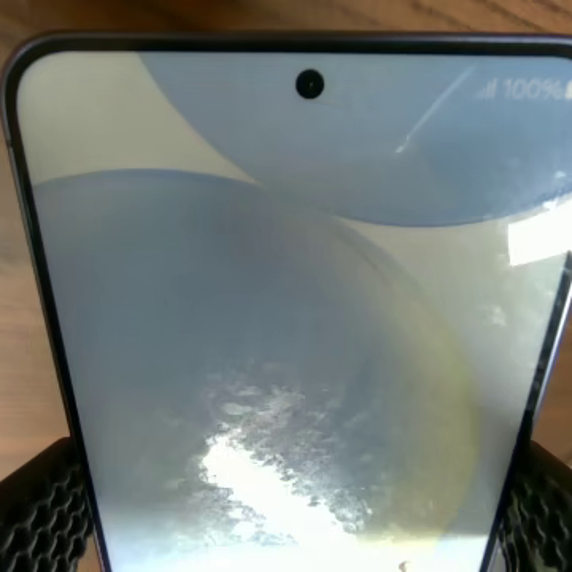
Can you tell me the distance from the gripper's fingers to the phone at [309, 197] (m)? Leave out the unit.
0.053
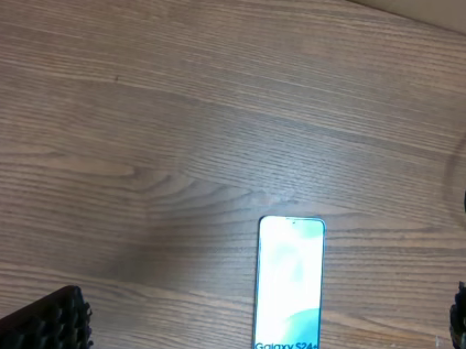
Can you tell me the distance from the gripper's fingers to the phone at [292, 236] (m)? Leave out the unit.
0.312
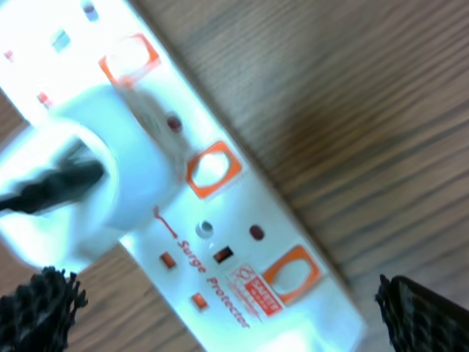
Can you tell me the distance from the gripper's fingers to the orange-red switch at [168, 259] (m)? Leave out the unit.
0.052
